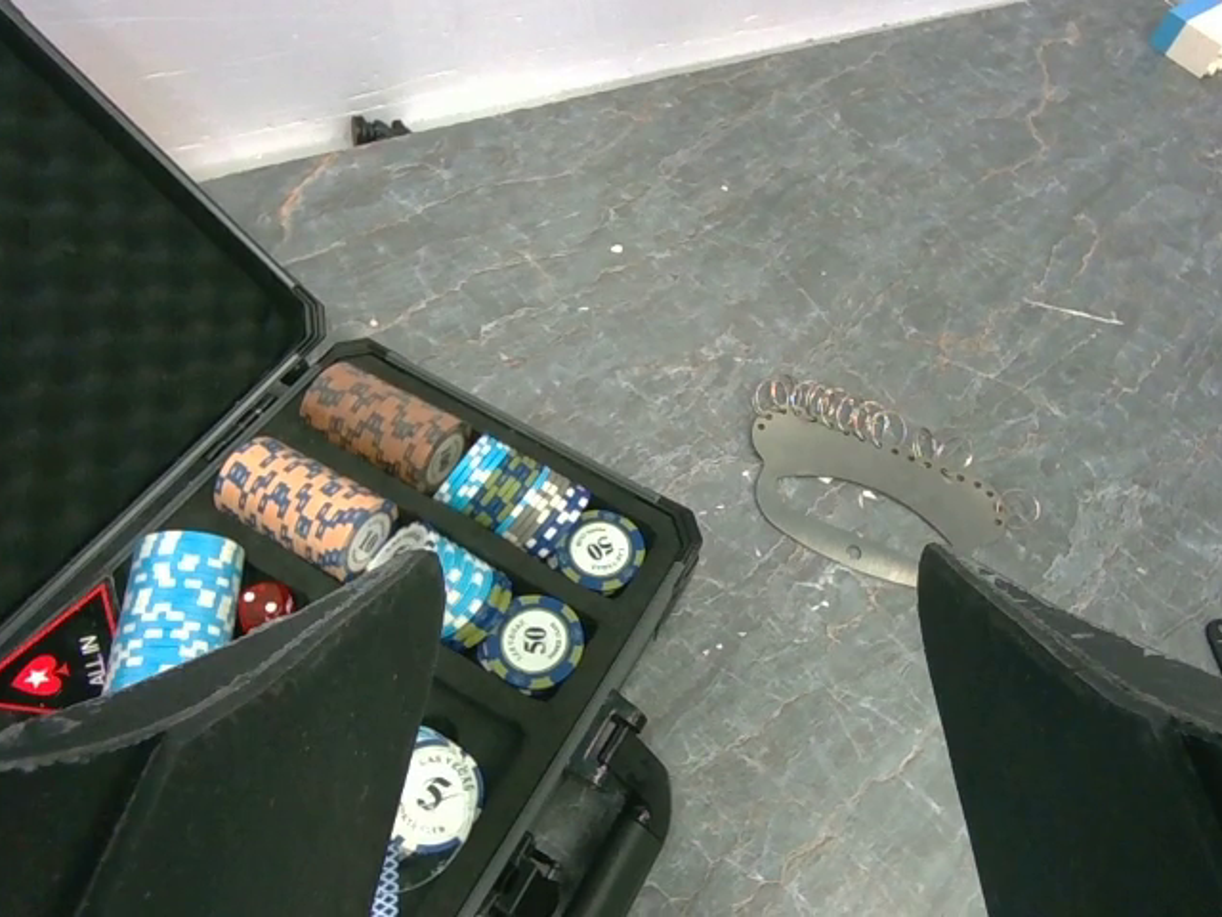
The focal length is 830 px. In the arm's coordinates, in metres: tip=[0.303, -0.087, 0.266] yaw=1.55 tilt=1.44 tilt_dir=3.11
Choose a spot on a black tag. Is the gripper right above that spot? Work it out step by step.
Black tag: pixel (46, 677)
Going straight down, the gripper lands at: (628, 796)
Offset right in the picture: about -0.223 m
Offset up in the picture: about 0.034 m
Picture right, in the arm's axes = (cos(yaw), sin(yaw)) = (cos(1.55), sin(1.55)) = (0.021, 1.000)
Picture up, in the arm's axes = (-sin(yaw), cos(yaw)) = (-1.000, 0.021)
Move = offset right * picture right + offset up * picture up = -0.223 * (0.021, 1.000) + 0.034 * (-1.000, 0.021) = (-0.039, -0.222) m
Target = tip + move = (0.303, -0.087) + (-0.039, -0.222) = (0.264, -0.309) m
Distance to move = sqrt((-0.039)^2 + (-0.222)^2) = 0.225 m
Lined up (within 0.02 m)? 0.225 >= 0.02, so no
